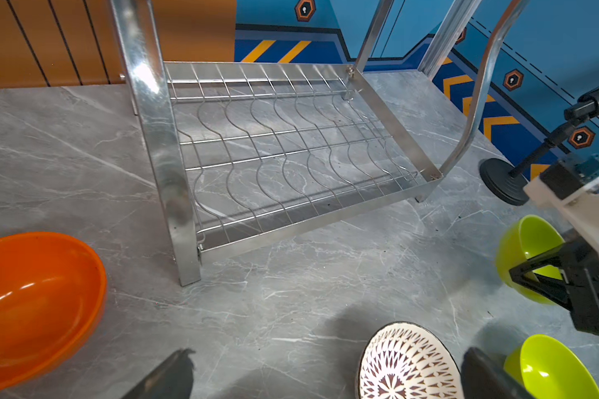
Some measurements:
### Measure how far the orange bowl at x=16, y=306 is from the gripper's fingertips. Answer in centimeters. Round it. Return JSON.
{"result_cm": 29}

